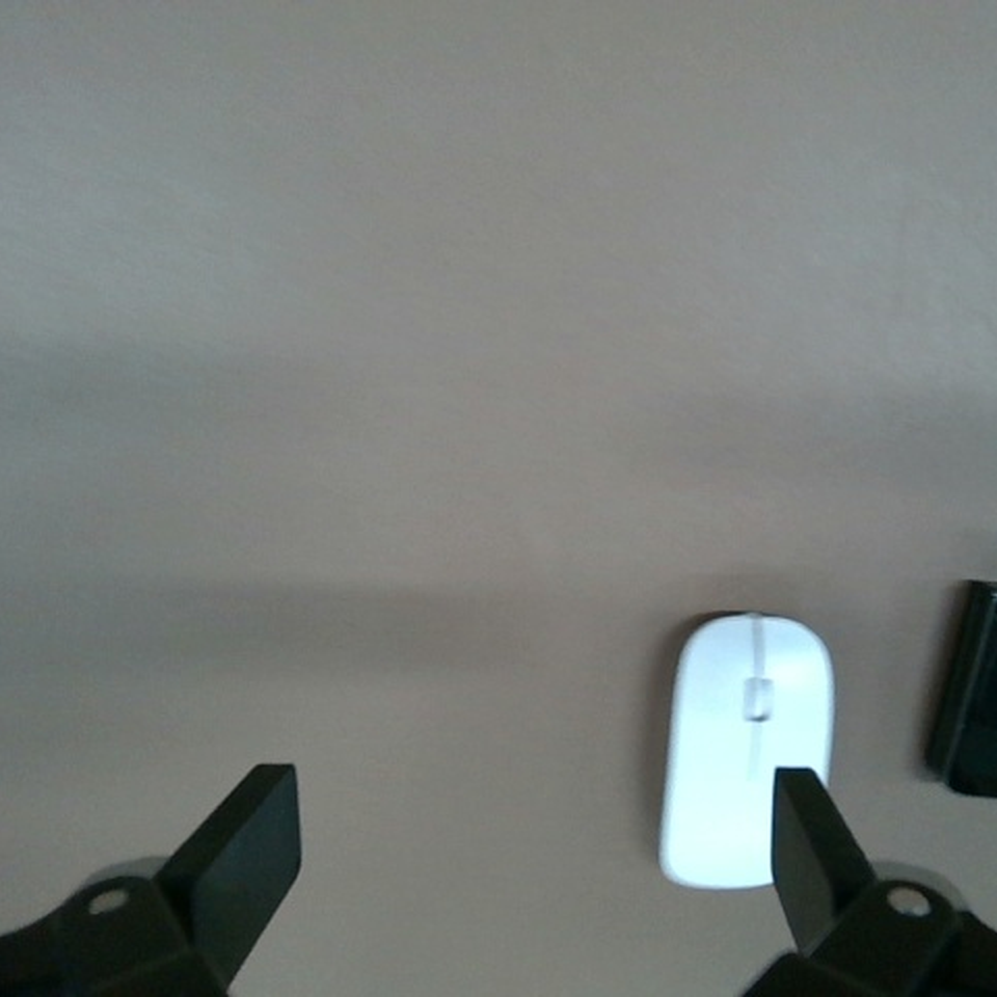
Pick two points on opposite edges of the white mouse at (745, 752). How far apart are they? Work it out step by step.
Real span ~ 5.9 cm
Opposite edges: (669, 746), (828, 760)
Span in the image = sqrt((828 - 669)**2 + (760 - 746)**2) = 160 px
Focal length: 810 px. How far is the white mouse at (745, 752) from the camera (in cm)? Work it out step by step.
Distance from the camera = focal length * real span / span in the image = 810 * 5.9 / 160 = 29.9 cm
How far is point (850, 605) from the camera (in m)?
0.304
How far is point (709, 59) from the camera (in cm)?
26.0
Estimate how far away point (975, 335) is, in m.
0.285
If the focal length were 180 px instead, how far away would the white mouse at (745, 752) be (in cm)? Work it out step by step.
Distance from the camera = focal length * real span / span in the image = 180 * 5.9 / 160 = 6.6 cm
